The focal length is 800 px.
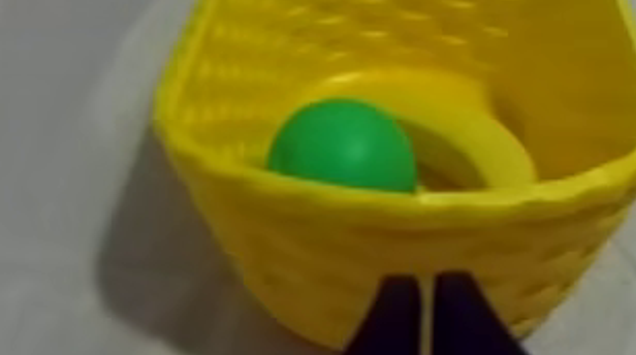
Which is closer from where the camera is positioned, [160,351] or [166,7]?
[160,351]

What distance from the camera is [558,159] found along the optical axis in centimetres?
37.4

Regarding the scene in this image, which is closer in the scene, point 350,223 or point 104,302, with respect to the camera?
point 350,223

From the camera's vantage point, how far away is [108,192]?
410mm

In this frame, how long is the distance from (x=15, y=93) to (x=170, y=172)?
142 mm

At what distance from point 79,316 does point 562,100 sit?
251 mm

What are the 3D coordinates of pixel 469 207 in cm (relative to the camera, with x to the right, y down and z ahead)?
(4.5, 0.9, 23.4)

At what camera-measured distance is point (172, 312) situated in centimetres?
34.8

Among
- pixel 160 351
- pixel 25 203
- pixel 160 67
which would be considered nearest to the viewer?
pixel 160 351

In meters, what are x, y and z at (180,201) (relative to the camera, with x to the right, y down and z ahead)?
(-0.070, 0.012, 0.402)

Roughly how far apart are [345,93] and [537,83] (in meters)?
0.108

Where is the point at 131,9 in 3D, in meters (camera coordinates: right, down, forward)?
(-0.133, -0.117, 0.546)

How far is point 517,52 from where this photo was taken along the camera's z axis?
1.364 ft

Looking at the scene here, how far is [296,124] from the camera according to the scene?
1.121 ft

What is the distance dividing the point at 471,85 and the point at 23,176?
25.7 cm

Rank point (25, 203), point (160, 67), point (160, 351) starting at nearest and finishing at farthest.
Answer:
point (160, 351) → point (25, 203) → point (160, 67)

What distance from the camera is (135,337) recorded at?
33.9cm

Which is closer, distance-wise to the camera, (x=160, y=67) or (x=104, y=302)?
(x=104, y=302)

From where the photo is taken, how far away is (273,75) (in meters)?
0.422

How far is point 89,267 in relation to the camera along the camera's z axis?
372 millimetres

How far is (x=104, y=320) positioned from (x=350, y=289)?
0.438 ft

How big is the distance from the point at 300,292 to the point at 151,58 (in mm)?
264

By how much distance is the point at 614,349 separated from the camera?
1.037 feet
